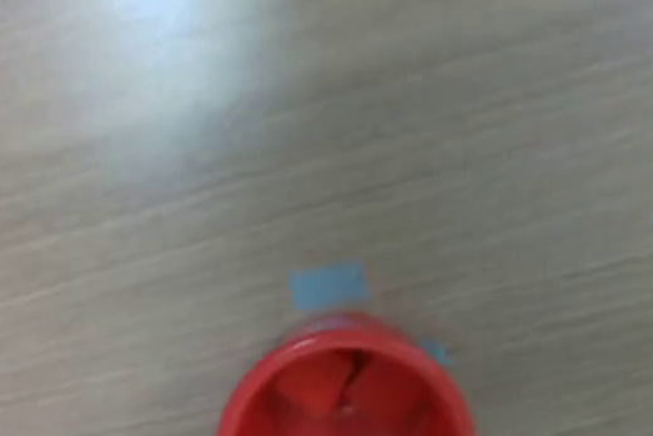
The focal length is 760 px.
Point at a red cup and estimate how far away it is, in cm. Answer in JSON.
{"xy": [346, 407], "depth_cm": 34.5}
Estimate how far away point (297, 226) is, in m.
0.339
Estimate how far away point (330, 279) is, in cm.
34.3
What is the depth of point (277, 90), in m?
0.330
